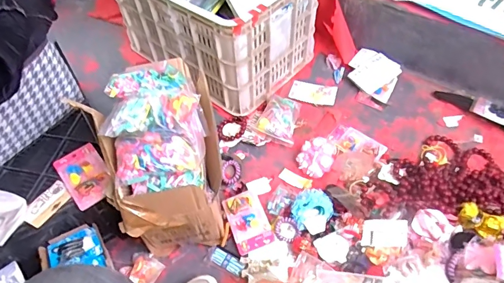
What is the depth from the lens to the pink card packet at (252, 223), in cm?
86.8
